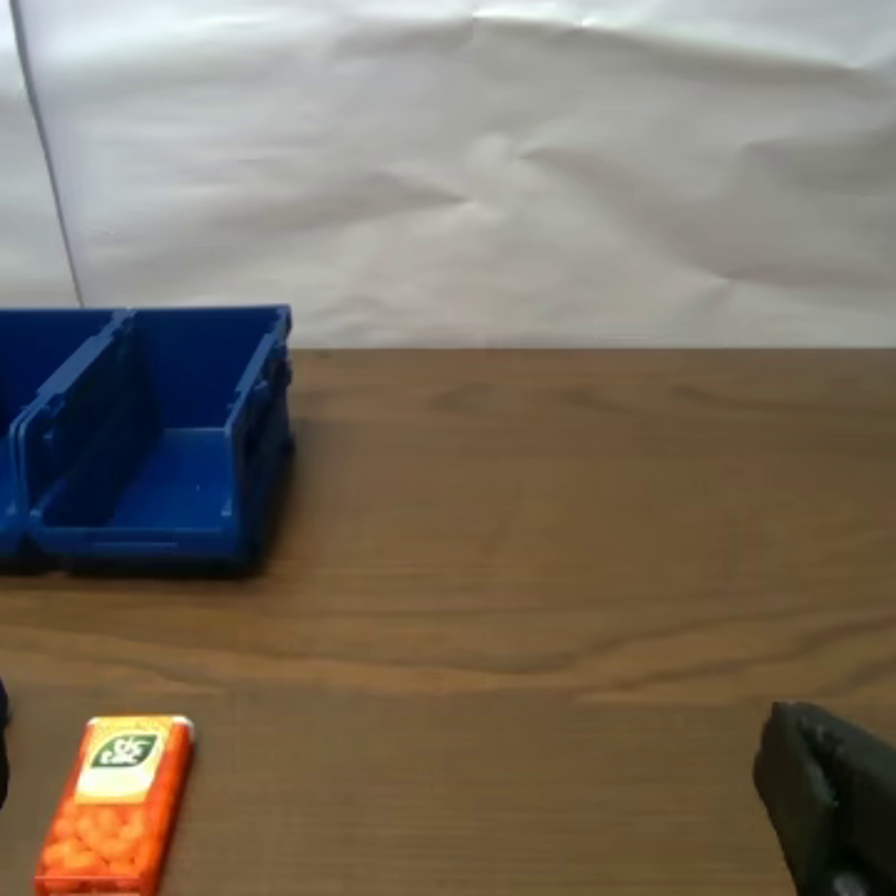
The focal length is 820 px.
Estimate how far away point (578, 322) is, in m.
0.58
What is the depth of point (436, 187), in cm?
53.8
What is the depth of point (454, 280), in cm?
57.0
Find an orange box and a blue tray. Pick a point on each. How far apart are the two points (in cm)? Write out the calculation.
Orange box: pixel (108, 837), depth ≈ 25.3 cm
Blue tray: pixel (70, 436), depth ≈ 39.0 cm
Offset across the image ≈ 14.4 cm
Depth offset = 39.0 - 25.3 = 13.7 cm
Straight-line distance = √(offset across the image² + depth offset²) = √(14.4² + 13.7²) = 19.9 cm
